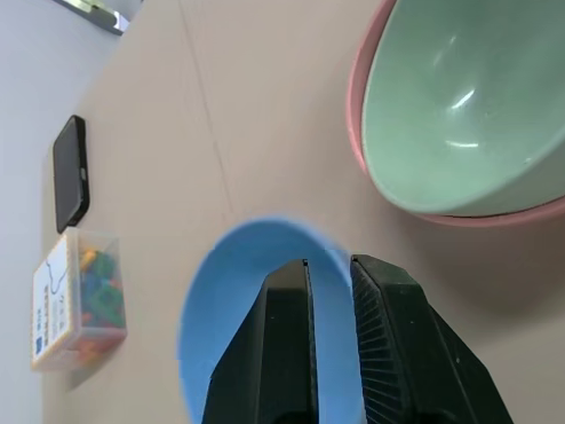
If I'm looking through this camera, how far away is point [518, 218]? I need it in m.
0.15 m
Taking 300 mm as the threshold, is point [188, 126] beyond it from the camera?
yep
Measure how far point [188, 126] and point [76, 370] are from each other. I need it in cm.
32 cm
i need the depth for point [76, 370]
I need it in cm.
53 cm
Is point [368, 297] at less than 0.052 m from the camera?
nope
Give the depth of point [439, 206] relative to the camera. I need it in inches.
6 in
